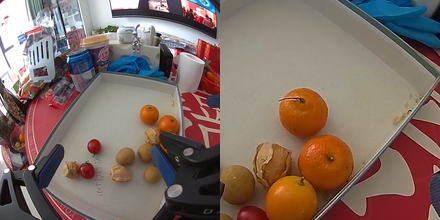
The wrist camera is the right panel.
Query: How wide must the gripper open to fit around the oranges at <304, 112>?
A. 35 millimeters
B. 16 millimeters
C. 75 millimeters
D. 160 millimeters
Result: A.
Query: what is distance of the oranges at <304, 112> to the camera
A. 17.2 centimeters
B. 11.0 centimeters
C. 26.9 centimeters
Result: A.
